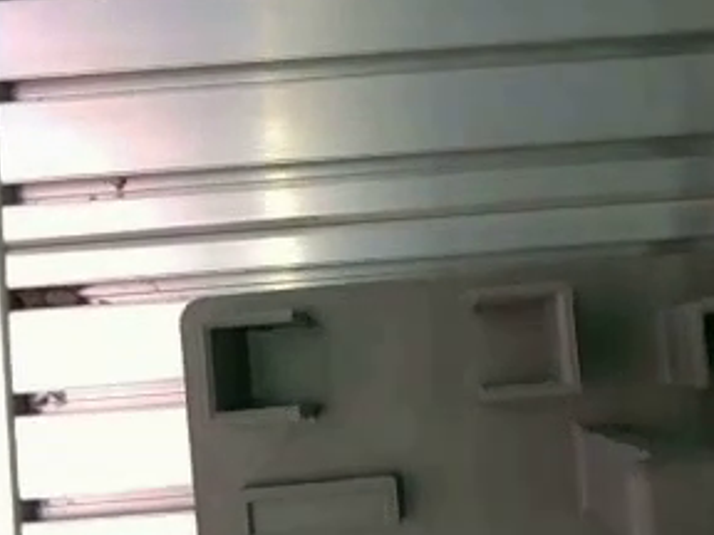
Q: How far is the point at [73, 528] away from the grey fixture plate at [492, 454]? (Unit: inches)
A: ~6.3 in
Q: The grey fixture plate at [492, 454] is how far from the camera? (Unit: inches)
A: ~14.0 in
Q: How long would a straight line from the point at [241, 533] to the point at [479, 461] be? (Unit: inches)
A: ~3.5 in
Q: What is the true 3D distance from the point at [107, 293] to the point at [159, 117]? (Unit: inches)
A: ~2.7 in
Q: How far do you reckon the point at [241, 357] is from the point at [145, 330]? (Unit: inches)
A: ~1.7 in
Q: distance camera the point at [73, 528]
(Unit: inches)
A: ~14.7 in
Q: What depth does the camera see the point at [145, 330] at? (Unit: inches)
A: ~14.9 in
Q: Tell me if the point at [107, 293] is nearer to the camera than 21 in.
A: Yes
